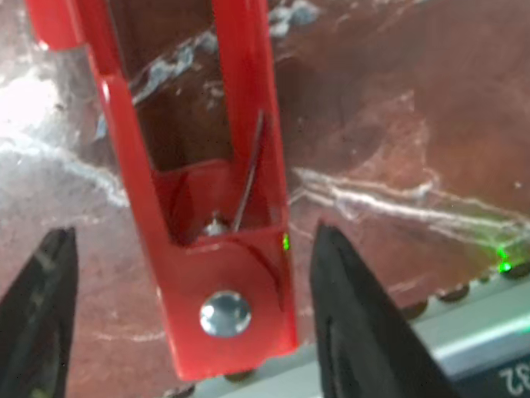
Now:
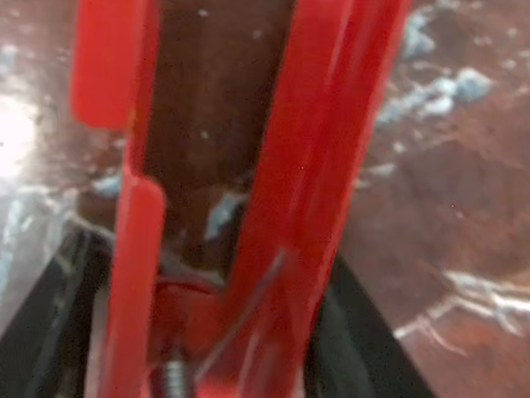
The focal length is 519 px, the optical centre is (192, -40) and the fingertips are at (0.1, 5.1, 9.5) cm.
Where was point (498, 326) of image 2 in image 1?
[338, 213]
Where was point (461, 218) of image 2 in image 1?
[302, 122]
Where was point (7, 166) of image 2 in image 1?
out of view
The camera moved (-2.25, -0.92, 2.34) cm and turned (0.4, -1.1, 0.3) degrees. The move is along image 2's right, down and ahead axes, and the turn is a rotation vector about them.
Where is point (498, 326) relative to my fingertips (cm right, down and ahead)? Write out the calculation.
Match in image 1: (338, 213)
Lens distortion: small
Corrected for the turn = (338, 213) rotated by (-0.4, 1.1, -0.3) degrees = (351, 218)
Parallax in x = 351 - 498 = -147 px
Pixels from centre = 351 - 192 = 159 px
Depth = (focal length * move right - pixels from centre * move ahead) / parallax = (519 * (-2.25) - 159 * 2.34) / (-147) = (-1167.75 - 372.06) / (-147) = -1539.81 / (-147) = 10.5 cm
Right of the camera ~ 6.2 cm
Down from the camera ~ 6.9 cm
From the fingertips = (right, down, depth) - fingertips = (6.2, 6.9, 10.5) - (0.1, 5.1, 9.5) = (6.1, 1.8, 1.0) cm
Between the fingers? no
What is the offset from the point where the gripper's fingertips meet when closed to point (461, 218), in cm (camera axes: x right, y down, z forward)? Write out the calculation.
Match in image 1: (302, 122)
Lens distortion: small
Corrected for the turn = (302, 122) rotated by (-0.4, 1.1, -0.3) degrees = (314, 126)
Parallax in x = 314 - 461 = -147 px
Pixels from centre = 314 - 192 = 122 px
Depth = (focal length * move right - pixels from centre * move ahead) / parallax = (519 * (-2.25) - 122 * 2.34) / (-147) = (-1167.75 - 285.48) / (-147) = -1453.23 / (-147) = 9.9 cm
Right of the camera ~ 5.2 cm
Down from the camera ~ 4.6 cm
From the fingertips = (right, down, depth) - fingertips = (5.2, 4.6, 9.9) - (0.1, 5.1, 9.5) = (5.1, -0.5, 0.4) cm
Between the fingers? no
